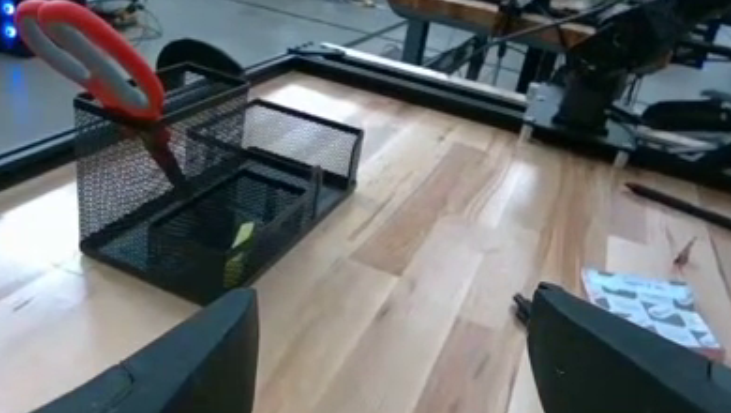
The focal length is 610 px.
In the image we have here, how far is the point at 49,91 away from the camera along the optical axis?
8.529 ft

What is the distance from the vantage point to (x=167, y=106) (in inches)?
13.57

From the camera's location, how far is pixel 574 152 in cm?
64.6

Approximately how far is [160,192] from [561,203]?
33.3 cm

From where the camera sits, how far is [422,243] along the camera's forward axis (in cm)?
42.8

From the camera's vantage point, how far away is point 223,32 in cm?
318.3

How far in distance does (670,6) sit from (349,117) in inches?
12.91

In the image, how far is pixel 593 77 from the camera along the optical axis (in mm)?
657

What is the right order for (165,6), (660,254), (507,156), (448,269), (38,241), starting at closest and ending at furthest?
(38,241)
(448,269)
(660,254)
(507,156)
(165,6)

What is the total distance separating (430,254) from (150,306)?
0.613 ft

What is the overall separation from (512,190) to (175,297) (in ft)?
1.039

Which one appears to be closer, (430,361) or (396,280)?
(430,361)

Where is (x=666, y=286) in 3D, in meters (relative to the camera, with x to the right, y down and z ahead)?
(0.209, 0.055, 0.427)

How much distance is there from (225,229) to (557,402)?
1.031ft

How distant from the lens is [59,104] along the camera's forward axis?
2.498 meters

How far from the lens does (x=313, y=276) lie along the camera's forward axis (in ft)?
1.218

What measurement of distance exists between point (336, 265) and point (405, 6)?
1240 mm

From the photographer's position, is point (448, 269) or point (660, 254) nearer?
point (448, 269)

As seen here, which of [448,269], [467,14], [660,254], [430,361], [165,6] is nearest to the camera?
[430,361]

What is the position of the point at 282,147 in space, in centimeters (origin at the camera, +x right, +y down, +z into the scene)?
(-6.9, -4.8, 49.4)

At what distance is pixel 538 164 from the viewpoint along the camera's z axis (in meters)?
0.602

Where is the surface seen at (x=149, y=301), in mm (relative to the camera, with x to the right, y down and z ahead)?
(-117, 51, 323)
